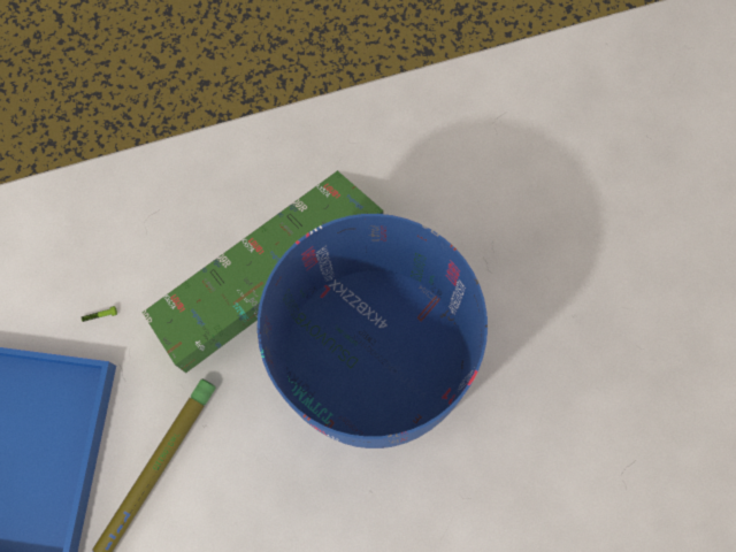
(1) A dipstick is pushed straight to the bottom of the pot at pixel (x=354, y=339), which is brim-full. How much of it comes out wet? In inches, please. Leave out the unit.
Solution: 3.8
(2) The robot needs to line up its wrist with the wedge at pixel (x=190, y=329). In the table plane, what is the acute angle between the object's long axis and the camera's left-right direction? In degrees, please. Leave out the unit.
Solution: 38
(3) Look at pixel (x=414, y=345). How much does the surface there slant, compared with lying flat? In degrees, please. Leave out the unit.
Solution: 0
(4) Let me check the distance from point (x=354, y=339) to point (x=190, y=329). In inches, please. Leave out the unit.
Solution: 4.0
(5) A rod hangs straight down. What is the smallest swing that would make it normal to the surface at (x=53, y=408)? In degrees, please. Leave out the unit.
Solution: 0
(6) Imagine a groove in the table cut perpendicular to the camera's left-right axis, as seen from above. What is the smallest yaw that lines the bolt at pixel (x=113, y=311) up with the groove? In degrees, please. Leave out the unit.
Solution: 79
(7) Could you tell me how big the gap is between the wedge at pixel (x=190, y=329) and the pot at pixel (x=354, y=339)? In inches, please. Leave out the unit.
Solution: 0.2
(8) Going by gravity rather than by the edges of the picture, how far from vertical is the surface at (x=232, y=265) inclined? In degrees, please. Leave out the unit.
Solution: 58
